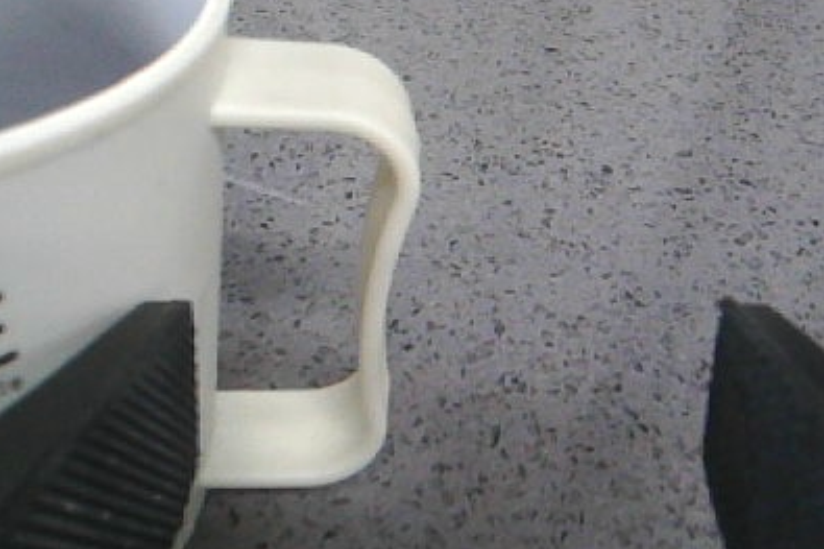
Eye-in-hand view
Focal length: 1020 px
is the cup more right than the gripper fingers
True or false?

False

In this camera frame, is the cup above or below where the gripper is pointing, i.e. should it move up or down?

Up

